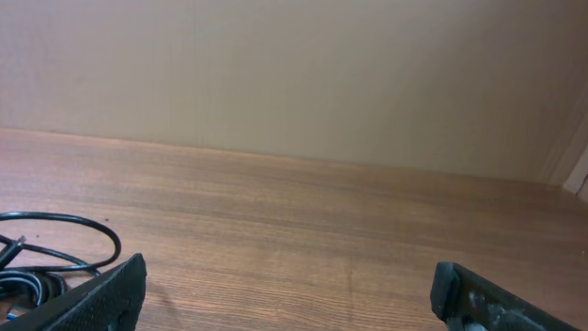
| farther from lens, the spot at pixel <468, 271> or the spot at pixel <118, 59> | The spot at pixel <118, 59> |
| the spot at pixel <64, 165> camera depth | 51.9 centimetres |
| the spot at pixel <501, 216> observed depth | 49.6 centimetres |
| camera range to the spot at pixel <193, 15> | 53.9 centimetres |
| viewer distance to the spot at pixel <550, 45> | 52.7 centimetres |
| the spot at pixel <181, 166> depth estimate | 55.7 centimetres |
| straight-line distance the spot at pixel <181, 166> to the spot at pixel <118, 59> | 24.4 centimetres |
